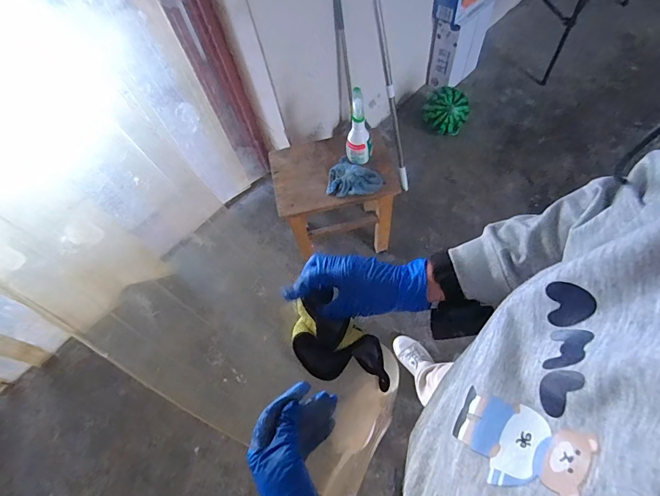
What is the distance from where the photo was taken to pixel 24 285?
1.130 meters

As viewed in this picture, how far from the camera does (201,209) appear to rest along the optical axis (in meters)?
1.495

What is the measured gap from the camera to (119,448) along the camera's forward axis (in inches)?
45.50

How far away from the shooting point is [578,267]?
0.675 feet

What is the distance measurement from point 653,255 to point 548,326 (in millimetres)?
64

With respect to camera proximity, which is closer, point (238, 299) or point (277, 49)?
point (277, 49)

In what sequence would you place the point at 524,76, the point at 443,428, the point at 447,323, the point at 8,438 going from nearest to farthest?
1. the point at 443,428
2. the point at 447,323
3. the point at 8,438
4. the point at 524,76

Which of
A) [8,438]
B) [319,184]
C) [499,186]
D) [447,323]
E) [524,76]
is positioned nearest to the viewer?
[447,323]

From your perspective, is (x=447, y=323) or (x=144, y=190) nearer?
(x=447, y=323)

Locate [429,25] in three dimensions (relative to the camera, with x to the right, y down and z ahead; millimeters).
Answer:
(414, -921, 1530)

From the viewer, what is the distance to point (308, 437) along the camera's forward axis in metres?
0.410

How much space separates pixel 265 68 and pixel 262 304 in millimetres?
836

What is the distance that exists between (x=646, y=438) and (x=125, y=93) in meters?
1.319

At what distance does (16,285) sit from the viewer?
3.653ft

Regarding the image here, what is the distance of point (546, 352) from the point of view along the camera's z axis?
0.211 meters

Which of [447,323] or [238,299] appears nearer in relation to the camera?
[447,323]

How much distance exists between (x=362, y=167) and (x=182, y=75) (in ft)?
2.034

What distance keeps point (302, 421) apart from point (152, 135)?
114.7 cm

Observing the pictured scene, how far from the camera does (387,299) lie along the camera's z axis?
41.7cm

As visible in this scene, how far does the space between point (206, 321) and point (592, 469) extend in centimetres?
137.4

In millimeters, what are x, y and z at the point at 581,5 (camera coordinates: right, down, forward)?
(992, -954, 1452)

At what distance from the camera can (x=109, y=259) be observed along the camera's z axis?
1.253 meters

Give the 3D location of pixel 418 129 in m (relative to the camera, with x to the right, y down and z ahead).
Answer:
(0.395, -0.527, 1.644)
